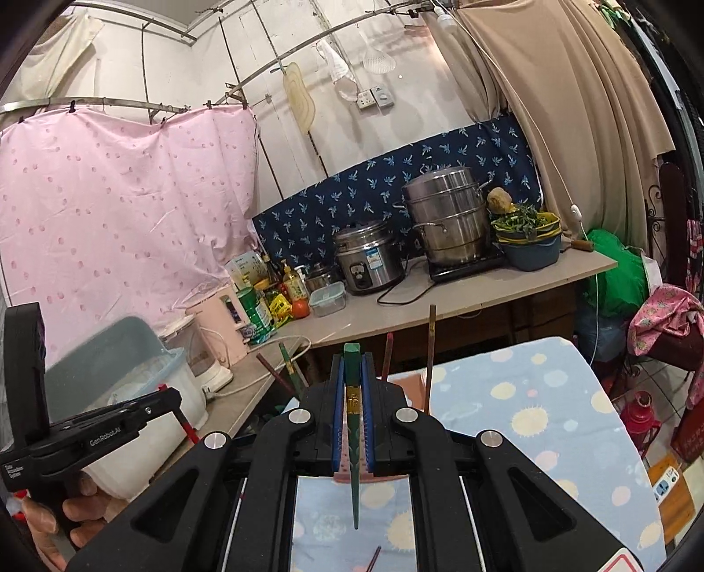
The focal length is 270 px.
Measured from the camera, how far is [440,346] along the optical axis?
869mm

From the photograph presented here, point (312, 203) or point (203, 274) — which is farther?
point (312, 203)

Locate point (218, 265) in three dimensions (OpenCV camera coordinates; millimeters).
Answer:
(-634, -142, 1162)

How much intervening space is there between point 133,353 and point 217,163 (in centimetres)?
96.3

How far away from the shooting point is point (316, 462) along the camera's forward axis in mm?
64

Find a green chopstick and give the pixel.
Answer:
(353,440)

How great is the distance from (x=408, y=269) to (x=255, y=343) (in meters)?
0.733

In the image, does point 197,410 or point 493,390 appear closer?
point 493,390

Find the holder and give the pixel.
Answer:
[408,387]

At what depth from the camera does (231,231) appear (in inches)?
48.50

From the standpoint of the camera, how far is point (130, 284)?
66.4cm

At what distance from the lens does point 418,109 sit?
3.615 ft

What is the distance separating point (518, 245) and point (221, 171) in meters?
1.296

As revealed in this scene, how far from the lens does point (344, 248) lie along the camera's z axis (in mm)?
1066

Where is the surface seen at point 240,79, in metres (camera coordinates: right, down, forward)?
(-0.694, -1.317, 1.162)

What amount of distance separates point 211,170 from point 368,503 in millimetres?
1373

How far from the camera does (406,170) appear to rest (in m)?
1.130

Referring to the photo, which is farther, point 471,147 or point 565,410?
point 471,147

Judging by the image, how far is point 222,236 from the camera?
46.56 inches
